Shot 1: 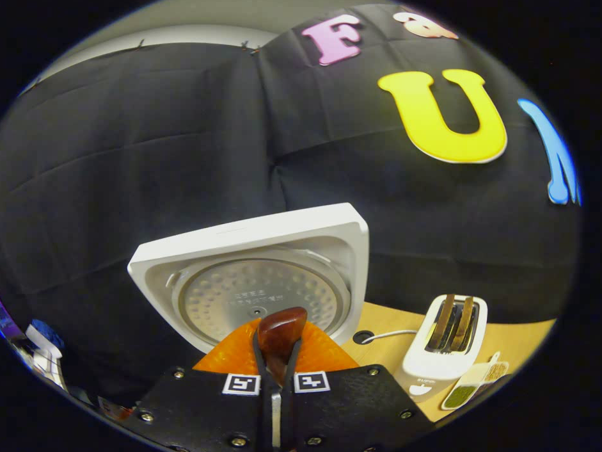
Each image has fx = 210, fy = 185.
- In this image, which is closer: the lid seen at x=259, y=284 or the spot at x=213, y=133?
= lid seen at x=259, y=284
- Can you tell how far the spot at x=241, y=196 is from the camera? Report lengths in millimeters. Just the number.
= 708
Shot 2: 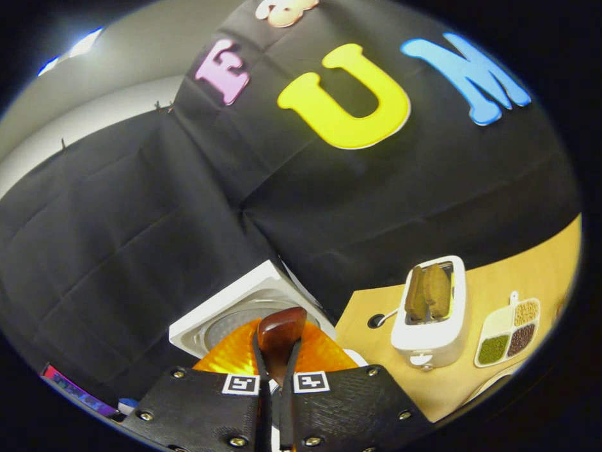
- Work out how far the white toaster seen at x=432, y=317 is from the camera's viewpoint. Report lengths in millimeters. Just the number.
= 258
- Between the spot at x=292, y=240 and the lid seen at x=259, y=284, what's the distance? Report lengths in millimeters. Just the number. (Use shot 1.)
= 55
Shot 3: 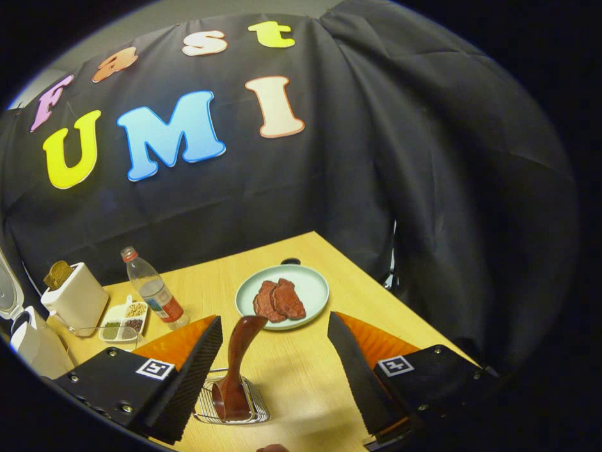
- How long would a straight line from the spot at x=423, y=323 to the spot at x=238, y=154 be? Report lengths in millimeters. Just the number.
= 750
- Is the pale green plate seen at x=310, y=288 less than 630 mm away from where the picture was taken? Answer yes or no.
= Yes
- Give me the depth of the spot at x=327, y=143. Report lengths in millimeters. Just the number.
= 751
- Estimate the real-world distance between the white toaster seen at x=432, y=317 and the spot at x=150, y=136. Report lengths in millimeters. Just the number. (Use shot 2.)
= 1164
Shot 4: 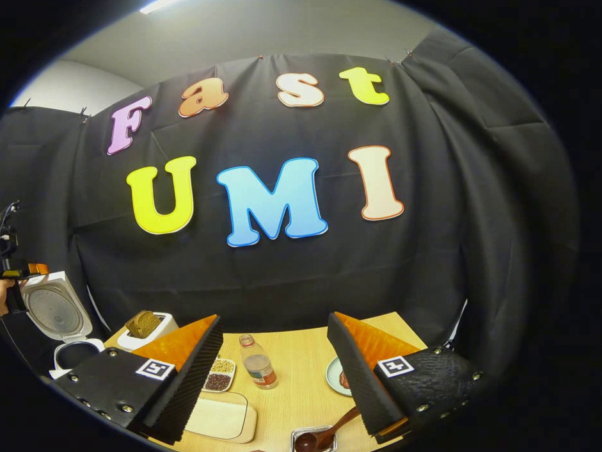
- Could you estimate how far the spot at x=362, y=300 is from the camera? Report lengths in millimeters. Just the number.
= 750
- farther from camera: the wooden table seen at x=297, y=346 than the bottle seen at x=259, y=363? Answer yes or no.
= Yes
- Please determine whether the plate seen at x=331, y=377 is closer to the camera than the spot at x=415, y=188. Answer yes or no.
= Yes
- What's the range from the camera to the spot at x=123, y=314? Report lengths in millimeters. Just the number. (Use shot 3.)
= 362
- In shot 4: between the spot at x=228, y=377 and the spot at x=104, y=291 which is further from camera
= spot at x=104, y=291
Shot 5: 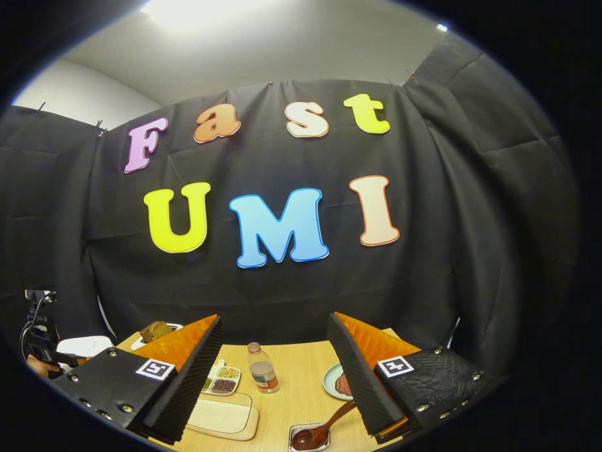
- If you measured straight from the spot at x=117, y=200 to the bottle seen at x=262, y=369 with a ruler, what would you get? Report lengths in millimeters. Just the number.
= 992
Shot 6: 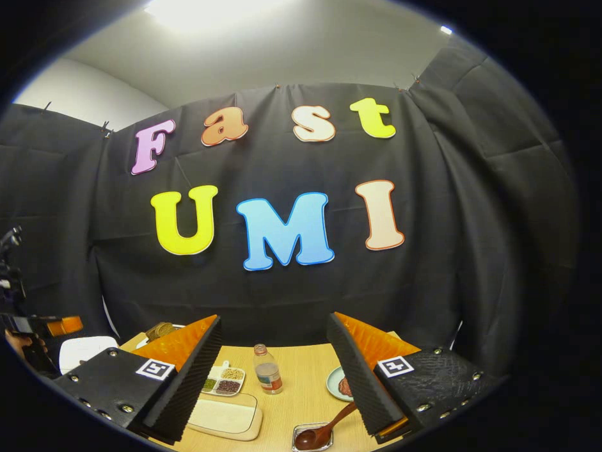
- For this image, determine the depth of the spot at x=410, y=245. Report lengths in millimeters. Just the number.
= 809
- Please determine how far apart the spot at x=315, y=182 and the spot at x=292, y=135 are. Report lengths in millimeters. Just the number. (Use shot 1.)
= 188
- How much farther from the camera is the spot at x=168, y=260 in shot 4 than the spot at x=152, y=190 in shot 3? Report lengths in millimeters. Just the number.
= 117
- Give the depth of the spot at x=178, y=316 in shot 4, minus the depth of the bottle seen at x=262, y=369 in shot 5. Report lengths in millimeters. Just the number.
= 321
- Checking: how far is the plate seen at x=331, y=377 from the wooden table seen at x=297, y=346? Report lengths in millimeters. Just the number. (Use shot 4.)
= 194
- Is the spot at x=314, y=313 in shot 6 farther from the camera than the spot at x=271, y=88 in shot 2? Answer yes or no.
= Yes
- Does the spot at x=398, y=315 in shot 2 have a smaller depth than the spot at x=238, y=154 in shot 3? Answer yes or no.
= Yes
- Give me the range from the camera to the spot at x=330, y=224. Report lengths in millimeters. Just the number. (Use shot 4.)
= 740
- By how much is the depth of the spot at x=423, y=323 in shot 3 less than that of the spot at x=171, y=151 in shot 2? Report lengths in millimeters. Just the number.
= 386
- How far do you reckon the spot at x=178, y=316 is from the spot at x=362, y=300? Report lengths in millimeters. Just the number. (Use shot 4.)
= 786
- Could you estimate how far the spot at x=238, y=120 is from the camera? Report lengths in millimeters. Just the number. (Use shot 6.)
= 870
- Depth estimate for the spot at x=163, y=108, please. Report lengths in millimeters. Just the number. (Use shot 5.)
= 769
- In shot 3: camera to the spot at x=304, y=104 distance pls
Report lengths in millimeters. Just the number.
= 687
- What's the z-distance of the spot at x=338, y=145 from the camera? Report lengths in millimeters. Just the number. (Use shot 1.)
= 557
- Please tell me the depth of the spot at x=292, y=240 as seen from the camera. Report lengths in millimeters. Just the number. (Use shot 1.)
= 165
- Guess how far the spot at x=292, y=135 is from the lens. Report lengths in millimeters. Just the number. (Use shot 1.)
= 612
